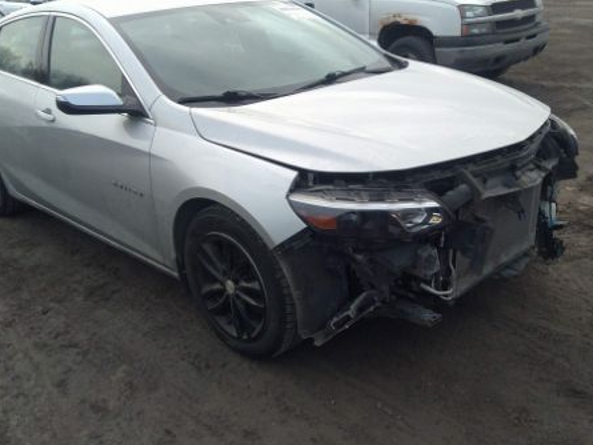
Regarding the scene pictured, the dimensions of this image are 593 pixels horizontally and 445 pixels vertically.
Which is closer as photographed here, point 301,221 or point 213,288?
point 301,221

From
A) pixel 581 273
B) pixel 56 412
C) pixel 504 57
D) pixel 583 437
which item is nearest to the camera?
pixel 583 437

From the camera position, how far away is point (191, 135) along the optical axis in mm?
3229

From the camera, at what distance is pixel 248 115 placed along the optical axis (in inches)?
126

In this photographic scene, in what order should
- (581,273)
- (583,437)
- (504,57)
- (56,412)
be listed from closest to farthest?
(583,437), (56,412), (581,273), (504,57)

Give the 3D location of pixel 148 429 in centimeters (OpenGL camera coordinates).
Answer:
(-67, -94, -296)

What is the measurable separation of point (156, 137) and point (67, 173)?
43.6 inches

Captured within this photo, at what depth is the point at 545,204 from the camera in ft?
11.6

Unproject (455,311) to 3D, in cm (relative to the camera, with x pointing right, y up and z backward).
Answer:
(91, -51, -362)

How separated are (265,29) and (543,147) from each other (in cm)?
189

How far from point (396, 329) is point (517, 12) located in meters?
6.06

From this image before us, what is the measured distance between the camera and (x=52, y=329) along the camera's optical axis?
3.83 meters

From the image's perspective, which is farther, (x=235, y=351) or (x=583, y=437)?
(x=235, y=351)

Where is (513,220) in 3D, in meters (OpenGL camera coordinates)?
(1.11, 0.01, -3.20)

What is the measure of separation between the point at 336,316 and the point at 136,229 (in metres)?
1.43

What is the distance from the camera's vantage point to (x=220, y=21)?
4.06 meters

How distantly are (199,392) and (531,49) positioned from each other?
698cm

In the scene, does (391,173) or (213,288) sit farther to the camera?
(213,288)

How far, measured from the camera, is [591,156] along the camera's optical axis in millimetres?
5910

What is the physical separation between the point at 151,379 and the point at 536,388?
6.23 feet

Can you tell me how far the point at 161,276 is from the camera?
435 centimetres

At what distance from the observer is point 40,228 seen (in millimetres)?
5308

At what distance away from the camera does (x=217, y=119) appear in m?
3.19
